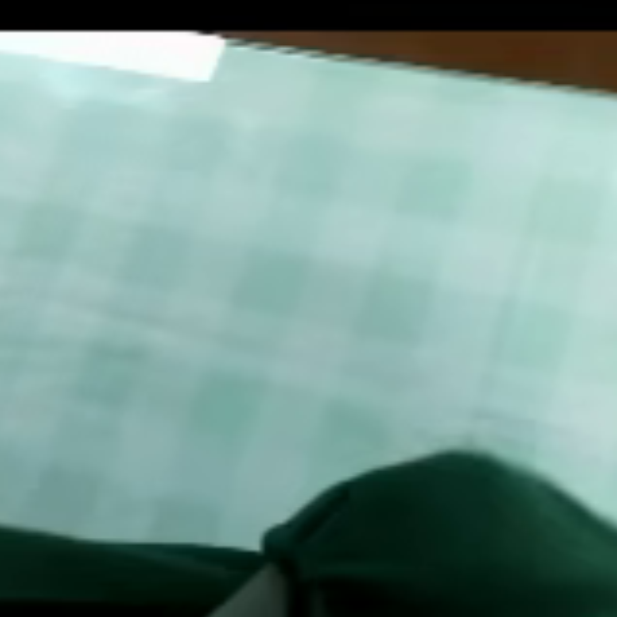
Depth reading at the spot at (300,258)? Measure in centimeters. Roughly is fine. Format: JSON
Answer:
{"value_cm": 56}
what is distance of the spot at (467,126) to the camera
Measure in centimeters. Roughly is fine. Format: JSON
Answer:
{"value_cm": 58}
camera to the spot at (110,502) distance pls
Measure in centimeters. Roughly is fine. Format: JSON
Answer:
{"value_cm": 52}
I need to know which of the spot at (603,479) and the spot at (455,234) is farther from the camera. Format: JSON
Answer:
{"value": "spot at (455,234)"}
